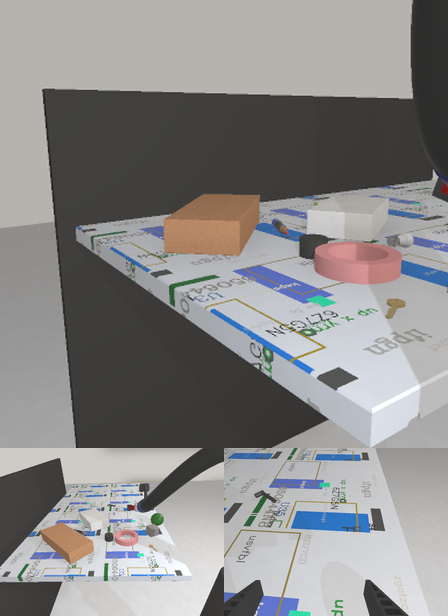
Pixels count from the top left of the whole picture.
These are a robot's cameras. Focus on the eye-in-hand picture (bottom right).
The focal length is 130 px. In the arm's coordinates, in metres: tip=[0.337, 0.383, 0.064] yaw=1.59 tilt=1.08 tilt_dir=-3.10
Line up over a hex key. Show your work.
Hex key: pixel (265, 495)
Where the gripper would land, going straight down: (319, 604)
Gap right in the picture: about -0.129 m
Gap up in the picture: about 0.233 m
Picture right, in the arm's axes = (cos(yaw), sin(yaw)) = (cos(1.59), sin(1.59)) = (-0.019, 1.000)
Picture up, in the arm's axes = (-sin(yaw), cos(yaw)) = (-1.000, -0.019)
Move = gap right * picture right + gap up * picture up = -0.129 * (-0.019, 1.000) + 0.233 * (-1.000, -0.019) = (-0.231, -0.133) m
Goal = tip + move = (0.337, 0.383) + (-0.231, -0.133) = (0.106, 0.250) m
Distance to move = sqrt((-0.231)^2 + (-0.133)^2) = 0.267 m
Lined up before moving (within 0.02 m)? 0.267 >= 0.02, so no
